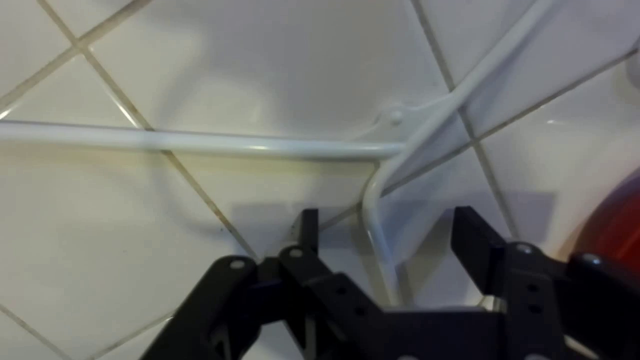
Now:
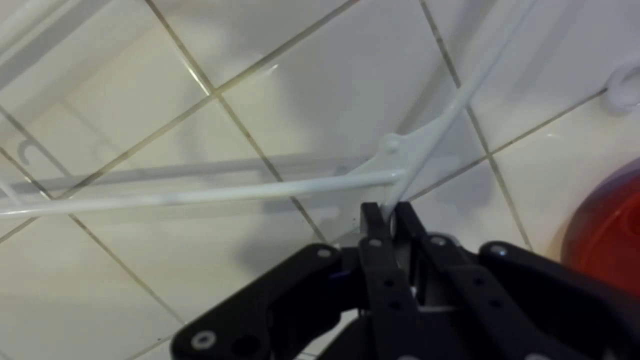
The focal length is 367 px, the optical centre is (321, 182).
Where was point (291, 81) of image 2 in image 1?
[189, 29]
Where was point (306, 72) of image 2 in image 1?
[211, 16]
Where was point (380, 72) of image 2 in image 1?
[319, 18]
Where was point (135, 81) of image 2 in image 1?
out of view
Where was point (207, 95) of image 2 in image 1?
[67, 46]
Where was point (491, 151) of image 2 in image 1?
[477, 136]
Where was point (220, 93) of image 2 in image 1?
[85, 46]
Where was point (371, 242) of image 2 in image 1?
on the gripper
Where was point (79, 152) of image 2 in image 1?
out of view
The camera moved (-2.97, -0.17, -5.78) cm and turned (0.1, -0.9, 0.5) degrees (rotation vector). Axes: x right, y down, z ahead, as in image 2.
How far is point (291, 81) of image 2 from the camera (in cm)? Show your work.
In image 1: (189, 29)
Lens distortion: small
Corrected for the turn = (189, 29) rotated by (-0.1, 0.9, -0.5) degrees = (194, 32)
Disparity in x = 194 - 291 = -97 px
Pixels from centre = 194 - 321 = -127 px
Depth = (focal length × move right - pixels from centre × move ahead) / disparity = (367 × (-2.97) - (-127) × (-5.78)) / (-97) = (-1089.99 - 734.06) / (-97) = -1824.05 / (-97) = 18.8 cm
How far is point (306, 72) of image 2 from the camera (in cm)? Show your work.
In image 1: (211, 16)
Lens distortion: small
Corrected for the turn = (211, 16) rotated by (-0.1, 0.9, -0.5) degrees = (216, 18)
Disparity in x = 216 - 306 = -90 px
Pixels from centre = 216 - 321 = -105 px
Depth = (focal length × move right - pixels from centre × move ahead) / disparity = (367 × (-2.97) - (-105) × (-5.78)) / (-90) = (-1089.99 - 606.9) / (-90) = -1696.89 / (-90) = 18.9 cm
